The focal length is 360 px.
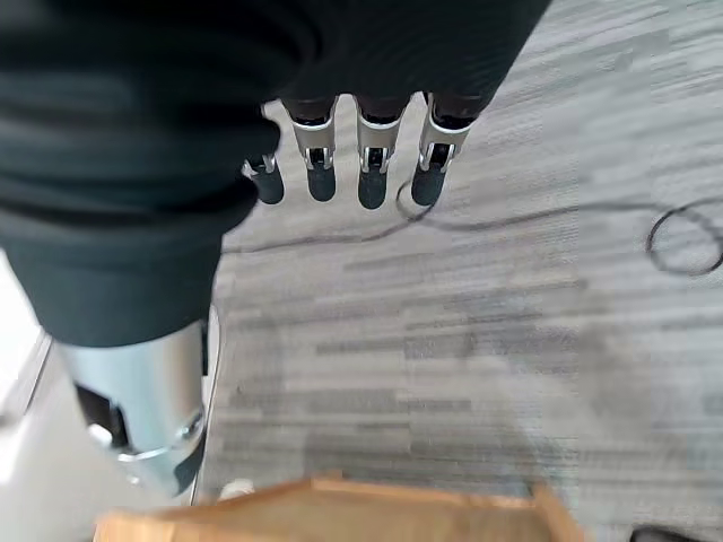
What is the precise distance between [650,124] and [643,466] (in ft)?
1.934

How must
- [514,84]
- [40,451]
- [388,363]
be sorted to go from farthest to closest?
[514,84]
[388,363]
[40,451]

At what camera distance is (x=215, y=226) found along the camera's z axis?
0.203 ft

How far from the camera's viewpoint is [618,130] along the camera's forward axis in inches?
26.32

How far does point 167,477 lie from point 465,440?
58.9 cm

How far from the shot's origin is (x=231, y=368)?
0.782 metres

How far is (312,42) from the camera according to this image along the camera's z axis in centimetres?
6.2

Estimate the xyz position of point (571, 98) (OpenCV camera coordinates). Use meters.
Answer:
(0.460, -0.385, 0.726)

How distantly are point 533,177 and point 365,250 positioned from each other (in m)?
0.355

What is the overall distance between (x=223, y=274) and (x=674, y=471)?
0.897 metres

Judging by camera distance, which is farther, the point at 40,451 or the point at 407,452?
the point at 407,452

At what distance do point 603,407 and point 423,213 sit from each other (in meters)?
0.456

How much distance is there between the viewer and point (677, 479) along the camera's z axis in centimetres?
47.7

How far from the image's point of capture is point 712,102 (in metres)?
0.627

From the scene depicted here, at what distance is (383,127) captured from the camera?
0.150m

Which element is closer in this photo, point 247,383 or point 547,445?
point 547,445

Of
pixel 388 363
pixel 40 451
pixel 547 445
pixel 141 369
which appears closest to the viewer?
pixel 141 369

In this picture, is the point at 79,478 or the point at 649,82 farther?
the point at 649,82

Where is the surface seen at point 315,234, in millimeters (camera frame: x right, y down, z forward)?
(-67, -126, 831)

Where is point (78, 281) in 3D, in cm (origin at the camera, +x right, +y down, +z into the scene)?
(-4.0, -0.1, 5.4)

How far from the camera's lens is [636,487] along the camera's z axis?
19.24 inches

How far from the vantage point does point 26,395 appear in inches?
17.40

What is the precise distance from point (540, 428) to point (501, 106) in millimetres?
654
